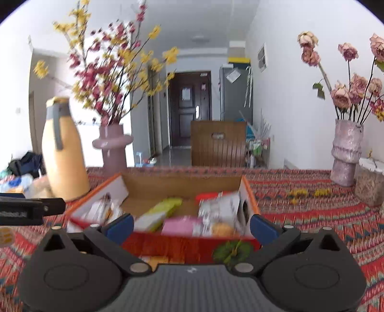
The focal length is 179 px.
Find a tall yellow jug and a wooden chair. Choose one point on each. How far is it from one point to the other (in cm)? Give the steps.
Tall yellow jug: at (63, 154), depth ≈ 40.6 cm
Wooden chair: at (218, 144), depth ≈ 123.1 cm
Difference in the image plane ≈ 56.5 cm
Depth difference = 123.1 − 40.6 = 82.5 cm
Distance = √(difference in the image plane² + depth difference²) = √(56.5² + 82.5²) = 100.0 cm
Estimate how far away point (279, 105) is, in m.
1.55
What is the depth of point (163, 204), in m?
0.39
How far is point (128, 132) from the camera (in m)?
2.78
